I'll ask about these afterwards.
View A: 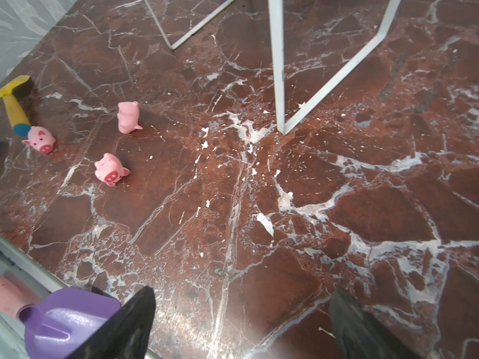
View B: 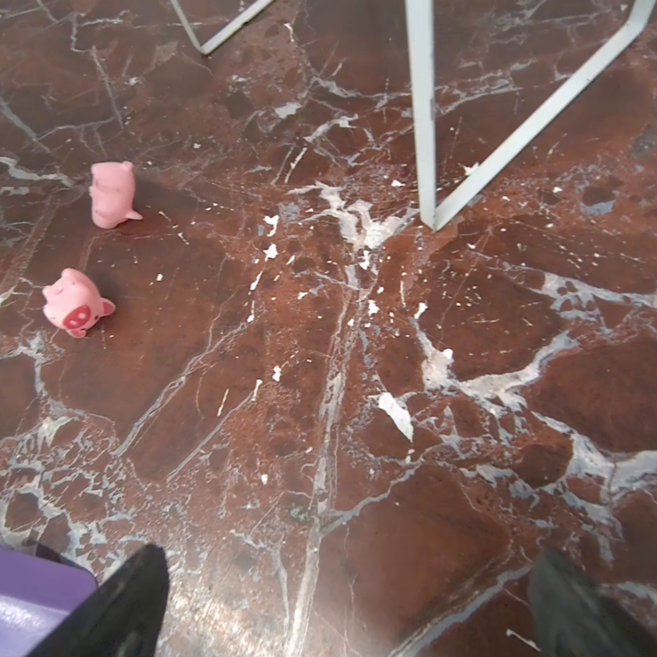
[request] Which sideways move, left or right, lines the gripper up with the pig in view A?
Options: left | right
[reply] left
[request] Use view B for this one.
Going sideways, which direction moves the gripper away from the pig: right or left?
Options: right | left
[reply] right
